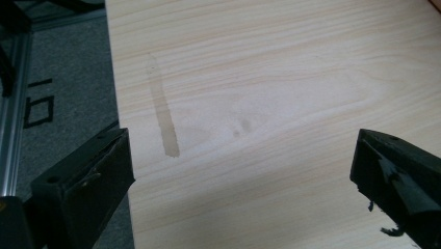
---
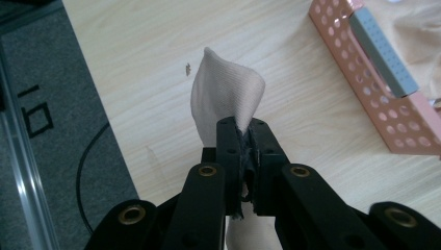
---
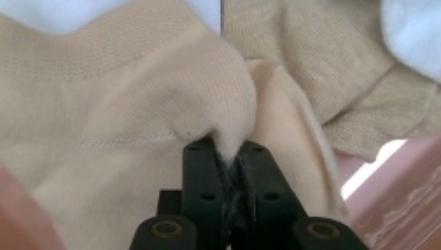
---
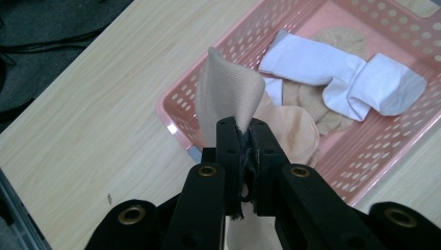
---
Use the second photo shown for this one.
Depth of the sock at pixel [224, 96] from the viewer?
About 5.4 inches.
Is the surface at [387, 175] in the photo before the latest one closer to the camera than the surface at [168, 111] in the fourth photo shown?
Yep.
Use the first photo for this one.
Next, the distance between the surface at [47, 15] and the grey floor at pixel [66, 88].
About 18.0 inches.
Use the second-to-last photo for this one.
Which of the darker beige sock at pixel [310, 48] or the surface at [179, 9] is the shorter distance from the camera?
The surface at [179, 9].
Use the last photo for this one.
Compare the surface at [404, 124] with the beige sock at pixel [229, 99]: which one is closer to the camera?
The beige sock at pixel [229, 99].
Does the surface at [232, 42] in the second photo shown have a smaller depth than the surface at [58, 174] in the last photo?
Yep.
